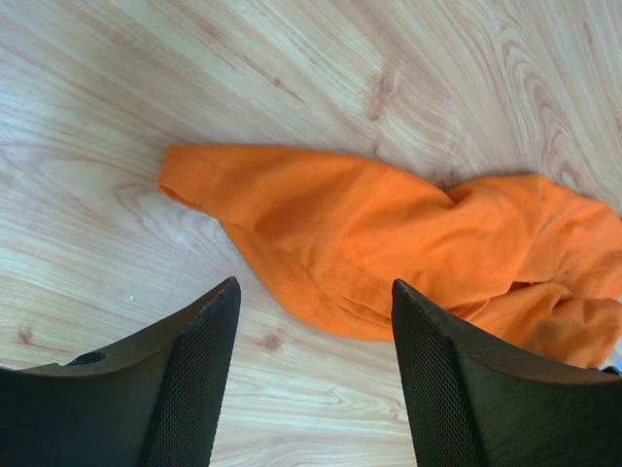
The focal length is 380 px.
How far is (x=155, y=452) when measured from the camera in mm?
72

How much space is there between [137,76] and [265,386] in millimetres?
202

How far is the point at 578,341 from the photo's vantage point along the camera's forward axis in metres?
0.392

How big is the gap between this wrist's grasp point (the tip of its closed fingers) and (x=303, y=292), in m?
0.087

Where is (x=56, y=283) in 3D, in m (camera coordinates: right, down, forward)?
(-0.118, 0.021, 0.170)

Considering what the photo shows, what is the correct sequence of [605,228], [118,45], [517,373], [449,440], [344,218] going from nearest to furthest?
[517,373]
[449,440]
[118,45]
[344,218]
[605,228]

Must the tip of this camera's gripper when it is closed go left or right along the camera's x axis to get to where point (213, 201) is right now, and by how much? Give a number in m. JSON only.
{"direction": "left", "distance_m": 0.049}

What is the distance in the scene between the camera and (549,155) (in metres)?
0.338

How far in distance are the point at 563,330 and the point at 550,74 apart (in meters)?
0.254

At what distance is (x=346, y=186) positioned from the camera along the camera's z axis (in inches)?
8.36

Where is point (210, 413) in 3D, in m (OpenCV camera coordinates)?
(-0.030, 0.050, 0.106)

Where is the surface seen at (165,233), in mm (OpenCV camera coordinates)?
(-75, -2, 188)

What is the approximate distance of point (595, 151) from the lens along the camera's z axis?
0.379 m

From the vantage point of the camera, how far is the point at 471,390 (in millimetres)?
70

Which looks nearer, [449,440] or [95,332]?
[449,440]

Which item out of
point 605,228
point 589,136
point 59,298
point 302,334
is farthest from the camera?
point 605,228

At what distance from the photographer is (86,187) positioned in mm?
163

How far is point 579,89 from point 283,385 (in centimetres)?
34.9

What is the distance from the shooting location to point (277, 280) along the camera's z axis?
0.741ft

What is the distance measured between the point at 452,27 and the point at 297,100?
0.380 ft

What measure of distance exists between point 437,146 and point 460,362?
0.214 metres

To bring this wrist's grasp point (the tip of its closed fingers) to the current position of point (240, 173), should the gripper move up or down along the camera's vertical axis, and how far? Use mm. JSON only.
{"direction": "up", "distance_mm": 51}

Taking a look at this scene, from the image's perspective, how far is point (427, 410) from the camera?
0.320 feet

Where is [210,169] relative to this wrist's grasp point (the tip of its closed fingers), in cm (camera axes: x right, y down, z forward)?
(-4.9, -5.2, 3.0)

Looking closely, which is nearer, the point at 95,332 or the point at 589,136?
the point at 95,332

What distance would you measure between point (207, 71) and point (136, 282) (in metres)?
0.107

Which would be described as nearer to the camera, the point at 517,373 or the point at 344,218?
the point at 517,373
